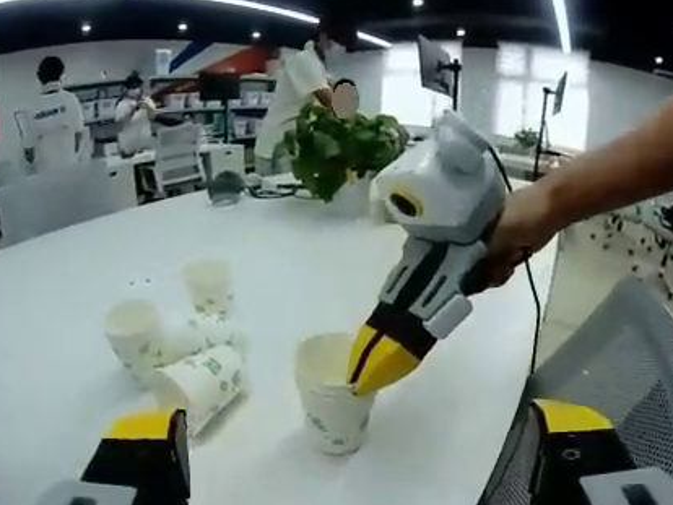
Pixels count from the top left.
### Does the surface at x=312, y=174 lie farther from the camera than the surface at x=586, y=125?
a: Yes
b: No
b

### Tell me if the surface at x=371, y=387 is beyond 50 cm from the camera.
a: Yes
b: No
b

### In this picture, how far from the camera is the surface at x=415, y=26?
a: 476.8 cm
b: 219.9 cm
c: 1033.7 cm
d: 101.4 cm
a

### What's the difference between how far the surface at x=548, y=46 is and how far the surface at x=101, y=333 is from the camera?
a: 372.2 cm
b: 246.4 cm
a

### Along the viewing direction, how far away is the surface at x=587, y=372?
a: 18.3 cm
b: 26.9 cm
b

